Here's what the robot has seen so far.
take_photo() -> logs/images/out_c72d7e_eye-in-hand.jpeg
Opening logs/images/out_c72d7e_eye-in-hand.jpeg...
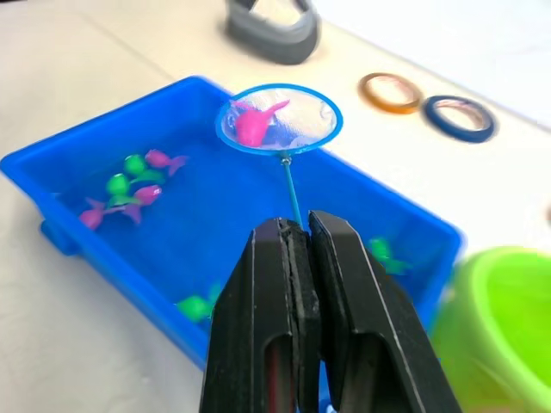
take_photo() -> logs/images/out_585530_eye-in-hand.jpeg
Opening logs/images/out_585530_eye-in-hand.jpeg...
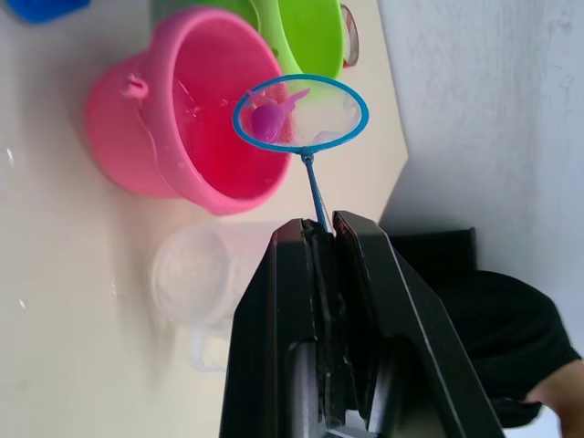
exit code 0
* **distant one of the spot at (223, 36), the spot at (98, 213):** the spot at (98, 213)
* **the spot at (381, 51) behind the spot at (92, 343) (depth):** 45.7cm
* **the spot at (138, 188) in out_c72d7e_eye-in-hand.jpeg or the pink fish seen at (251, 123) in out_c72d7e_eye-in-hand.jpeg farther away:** the spot at (138, 188) in out_c72d7e_eye-in-hand.jpeg
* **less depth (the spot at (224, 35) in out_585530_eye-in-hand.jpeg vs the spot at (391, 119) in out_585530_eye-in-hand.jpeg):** the spot at (224, 35) in out_585530_eye-in-hand.jpeg
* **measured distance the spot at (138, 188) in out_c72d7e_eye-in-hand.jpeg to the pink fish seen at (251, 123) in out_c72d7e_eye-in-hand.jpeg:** 15.0cm
